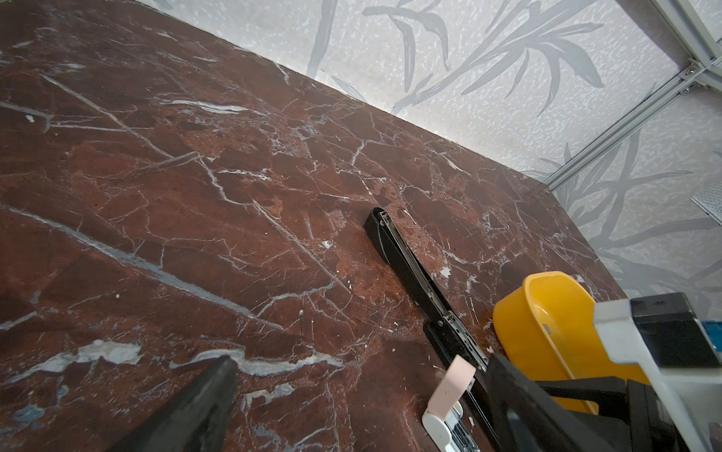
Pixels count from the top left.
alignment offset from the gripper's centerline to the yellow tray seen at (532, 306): Right by 7.7 in, down by 4.5 in.
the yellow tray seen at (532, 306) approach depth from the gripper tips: 5.9 in.
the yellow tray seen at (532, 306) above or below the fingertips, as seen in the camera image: Above.
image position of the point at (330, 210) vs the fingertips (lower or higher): Higher.
